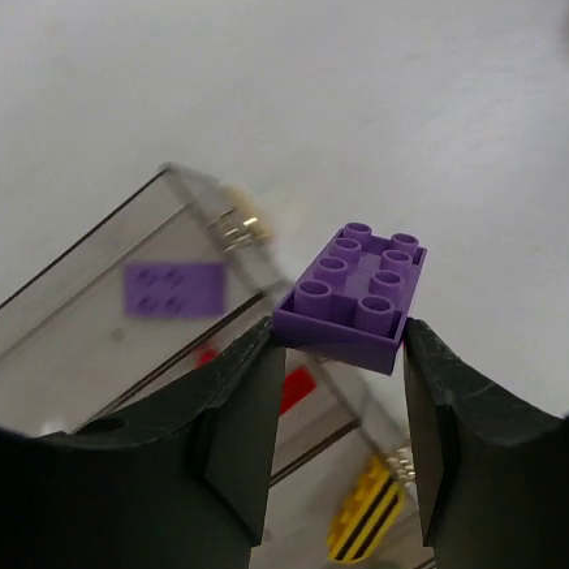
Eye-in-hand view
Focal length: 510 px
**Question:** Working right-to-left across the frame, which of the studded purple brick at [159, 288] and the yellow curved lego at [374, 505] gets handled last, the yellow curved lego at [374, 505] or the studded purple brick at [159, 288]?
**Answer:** the studded purple brick

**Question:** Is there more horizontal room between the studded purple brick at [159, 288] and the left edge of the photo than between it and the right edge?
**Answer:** no

